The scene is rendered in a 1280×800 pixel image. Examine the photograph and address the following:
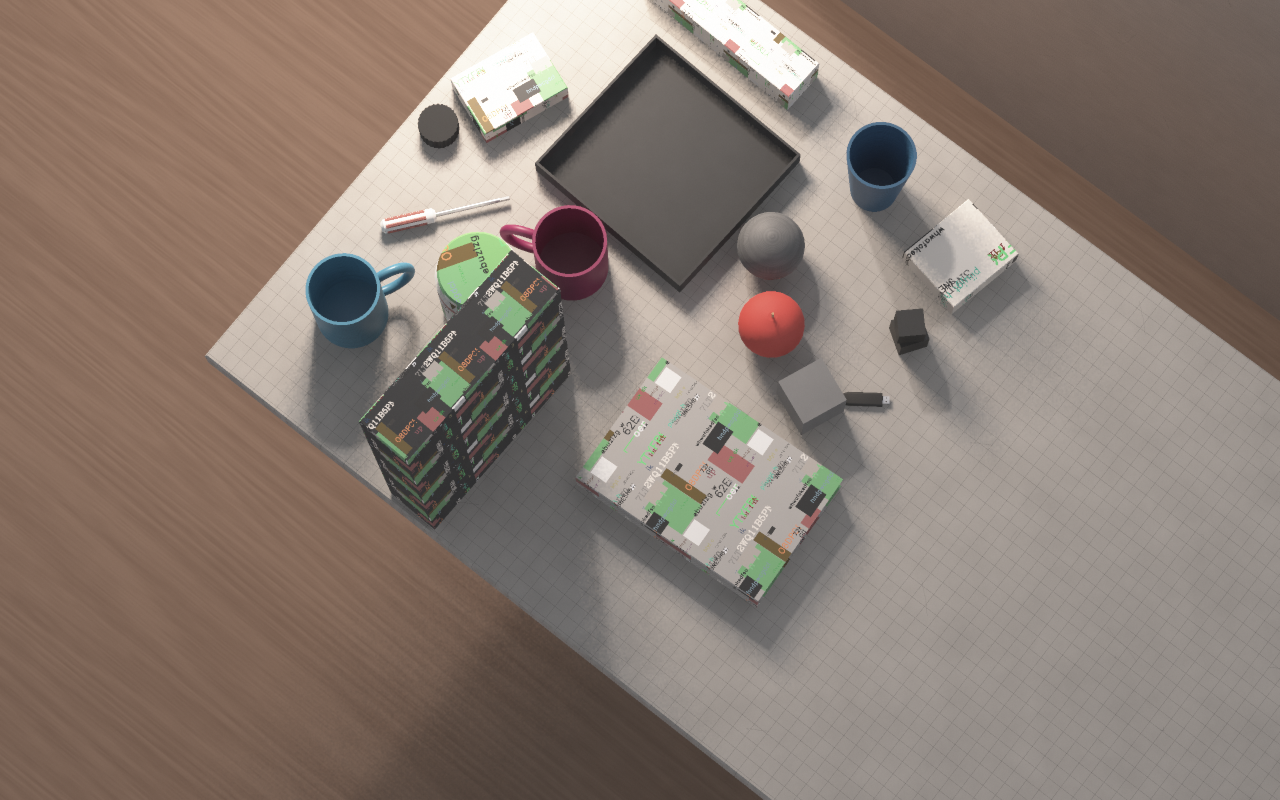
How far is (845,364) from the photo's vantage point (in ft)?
9.261

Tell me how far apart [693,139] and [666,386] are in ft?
0.871

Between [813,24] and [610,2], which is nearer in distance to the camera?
[610,2]

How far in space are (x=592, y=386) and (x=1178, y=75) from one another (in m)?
0.753

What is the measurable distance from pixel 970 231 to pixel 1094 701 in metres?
0.475

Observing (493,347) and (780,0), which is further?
(780,0)

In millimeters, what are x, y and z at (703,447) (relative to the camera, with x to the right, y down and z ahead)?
(61, 46, 2771)

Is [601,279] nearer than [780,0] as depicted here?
Yes

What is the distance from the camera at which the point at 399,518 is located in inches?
134.57

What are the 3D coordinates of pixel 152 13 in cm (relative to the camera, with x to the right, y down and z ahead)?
(-60.7, -48.1, 357.3)

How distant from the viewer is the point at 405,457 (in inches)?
98.13

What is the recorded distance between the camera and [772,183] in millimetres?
2843

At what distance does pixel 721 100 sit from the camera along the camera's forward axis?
2886mm

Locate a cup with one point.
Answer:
(879,164)

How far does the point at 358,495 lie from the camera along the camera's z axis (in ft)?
11.237

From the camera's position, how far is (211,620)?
11.125 ft

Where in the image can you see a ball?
(771, 245)

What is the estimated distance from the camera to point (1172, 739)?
273.3 centimetres

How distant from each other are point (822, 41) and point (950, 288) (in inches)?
32.28
